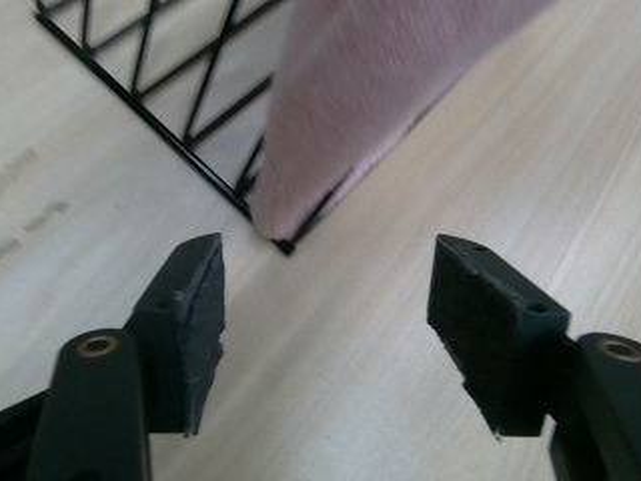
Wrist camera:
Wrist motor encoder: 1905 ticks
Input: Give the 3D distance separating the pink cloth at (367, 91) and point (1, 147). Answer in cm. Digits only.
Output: 16.4
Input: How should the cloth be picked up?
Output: Pinch a loose fold and lift gently.
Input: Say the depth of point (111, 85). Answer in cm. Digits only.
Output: 18.8
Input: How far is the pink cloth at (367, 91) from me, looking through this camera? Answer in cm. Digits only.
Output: 9.4
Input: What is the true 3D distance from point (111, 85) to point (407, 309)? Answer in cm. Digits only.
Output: 16.5
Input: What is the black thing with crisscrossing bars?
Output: It looks like part of a black wire rack or basket.
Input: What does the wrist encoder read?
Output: 1905 ticks
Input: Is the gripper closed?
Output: No, it's open.
